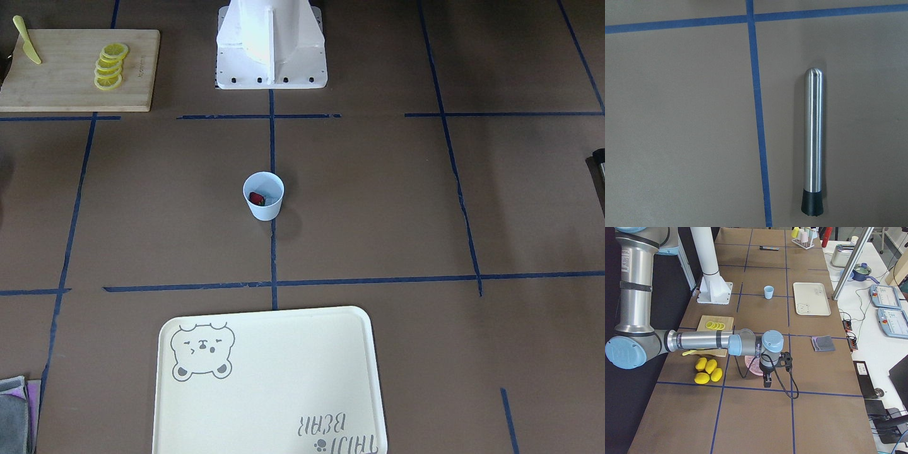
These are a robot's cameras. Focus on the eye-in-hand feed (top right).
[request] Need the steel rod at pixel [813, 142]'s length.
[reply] Roughly 20.9 cm at its longest.
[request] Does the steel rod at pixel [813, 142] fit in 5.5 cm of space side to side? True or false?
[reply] True
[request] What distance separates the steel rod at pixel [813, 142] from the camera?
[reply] About 30.7 cm.
